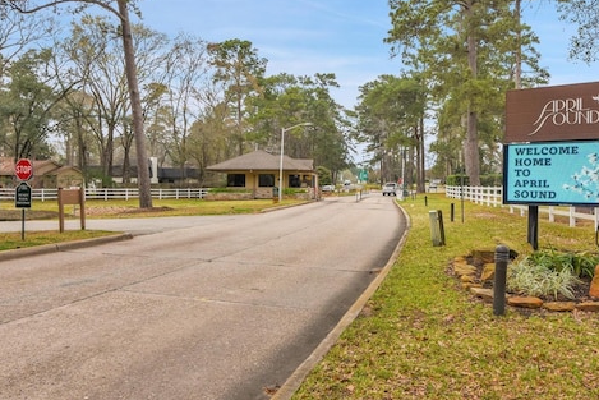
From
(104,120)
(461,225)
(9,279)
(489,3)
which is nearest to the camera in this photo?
(9,279)

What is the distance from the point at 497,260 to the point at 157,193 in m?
45.6

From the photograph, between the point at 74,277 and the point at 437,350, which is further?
the point at 74,277

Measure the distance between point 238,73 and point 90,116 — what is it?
18809 millimetres

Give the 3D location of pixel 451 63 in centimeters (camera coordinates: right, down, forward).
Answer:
(1034, -929, 2985)

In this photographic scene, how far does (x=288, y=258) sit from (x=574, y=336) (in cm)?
661

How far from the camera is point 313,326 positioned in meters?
5.61

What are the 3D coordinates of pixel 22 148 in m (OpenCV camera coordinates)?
(-30.15, -5.65, 51.21)

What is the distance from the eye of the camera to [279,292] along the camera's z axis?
7265 mm

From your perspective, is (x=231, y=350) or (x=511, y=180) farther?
(x=511, y=180)

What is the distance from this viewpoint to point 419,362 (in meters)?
4.12

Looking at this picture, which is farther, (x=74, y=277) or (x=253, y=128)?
(x=253, y=128)

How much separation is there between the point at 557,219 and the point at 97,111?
1959 inches

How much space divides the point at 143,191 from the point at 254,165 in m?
21.7

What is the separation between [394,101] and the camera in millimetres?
65852

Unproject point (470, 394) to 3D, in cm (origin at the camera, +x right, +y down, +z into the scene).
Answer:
(131, 148, 344)

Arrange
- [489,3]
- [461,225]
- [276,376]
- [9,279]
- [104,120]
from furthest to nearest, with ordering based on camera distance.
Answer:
[104,120] > [489,3] > [461,225] > [9,279] > [276,376]

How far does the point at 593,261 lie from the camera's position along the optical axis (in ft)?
21.5

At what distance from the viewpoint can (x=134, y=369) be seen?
4315 mm

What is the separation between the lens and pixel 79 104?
174 ft

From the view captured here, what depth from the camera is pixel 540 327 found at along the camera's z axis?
188 inches

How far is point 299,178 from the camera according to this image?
172ft

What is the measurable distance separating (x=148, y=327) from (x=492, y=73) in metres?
32.8
